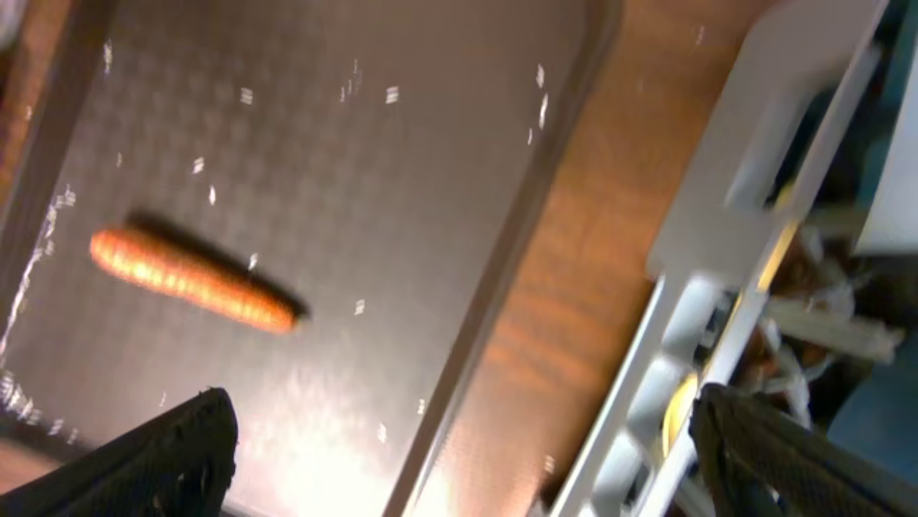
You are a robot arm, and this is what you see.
**What would a ruler say the orange carrot stick is, lengthwise?
A. 23.0 cm
B. 42.6 cm
C. 12.4 cm**
C

**How wide is the orange carrot stick, for grasping purposes?
A. 0.3 cm
B. 1.4 cm
C. 0.7 cm
D. 2.7 cm**
D

**Distance of the orange carrot stick from the lens?
A. 138.4 cm
B. 46.8 cm
C. 27.2 cm
D. 80.4 cm**
C

